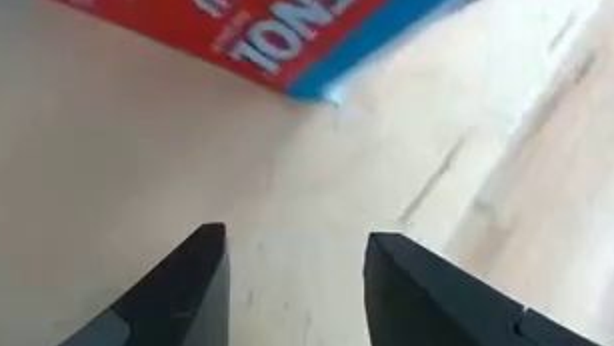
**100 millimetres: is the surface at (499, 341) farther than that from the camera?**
Nope

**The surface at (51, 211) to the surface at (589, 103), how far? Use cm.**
The 3D distance between the surface at (51, 211) and the surface at (589, 103) comes to 16 centimetres.

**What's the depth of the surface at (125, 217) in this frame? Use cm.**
The distance from the camera to the surface at (125, 217) is 12 centimetres.

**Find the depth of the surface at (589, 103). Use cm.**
The camera is separated from the surface at (589, 103) by 21 centimetres.

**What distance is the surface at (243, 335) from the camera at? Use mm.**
The estimated depth of the surface at (243, 335) from the camera is 127 millimetres.

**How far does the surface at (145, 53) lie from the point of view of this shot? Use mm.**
The depth of the surface at (145, 53) is 135 millimetres.

